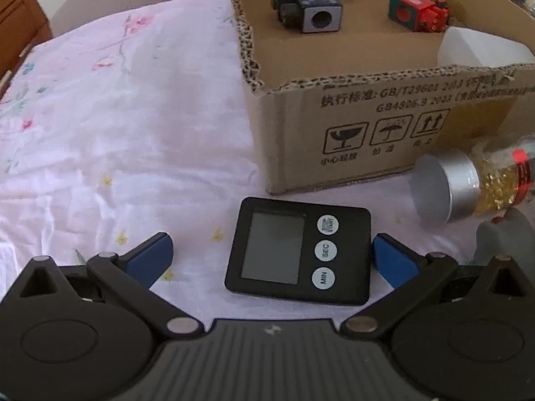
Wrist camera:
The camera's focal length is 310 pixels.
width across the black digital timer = 67 mm
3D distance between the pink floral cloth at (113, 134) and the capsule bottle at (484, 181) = 227 mm
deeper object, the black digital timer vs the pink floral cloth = The pink floral cloth
